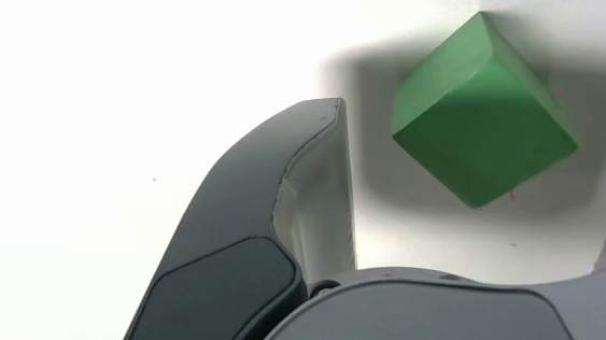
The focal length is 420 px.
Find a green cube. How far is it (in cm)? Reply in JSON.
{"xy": [477, 118], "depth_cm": 12.2}
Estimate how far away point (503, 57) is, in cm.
11.8
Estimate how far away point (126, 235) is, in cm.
24.4
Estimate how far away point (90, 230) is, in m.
0.247
